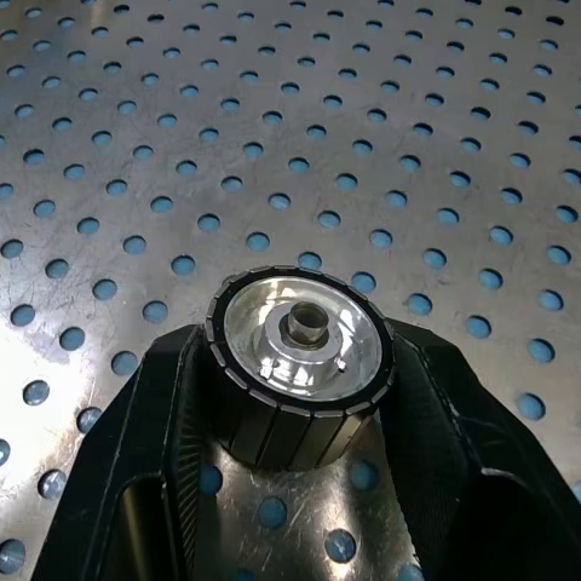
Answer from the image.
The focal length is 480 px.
Looking at the roller, how wide is it?
(A) 10 centimeters (B) 3 centimeters (C) 6 centimeters (D) 18 centimeters
Answer:
B
For this image, determine the depth of the roller.
(A) 8 centimeters (B) 14 centimeters
Answer:
A
